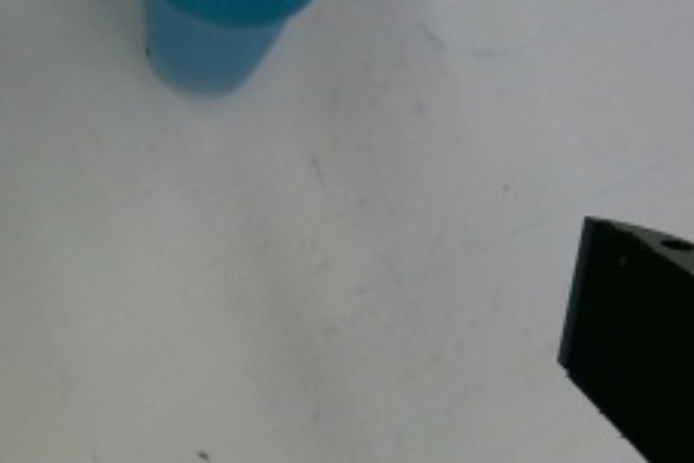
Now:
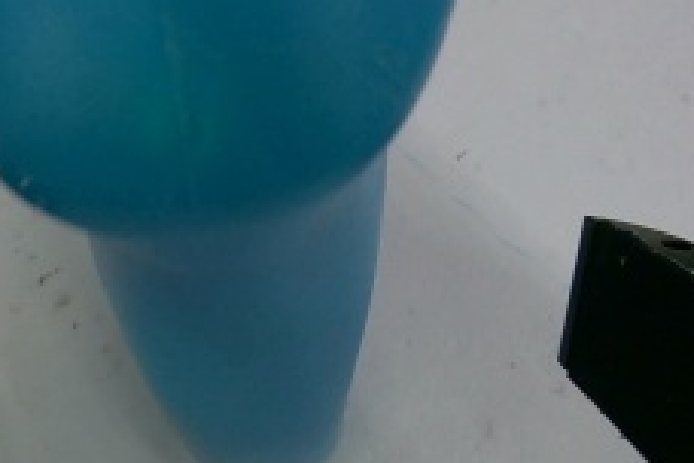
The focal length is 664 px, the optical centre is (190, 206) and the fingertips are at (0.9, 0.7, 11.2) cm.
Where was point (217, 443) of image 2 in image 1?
[170, 66]
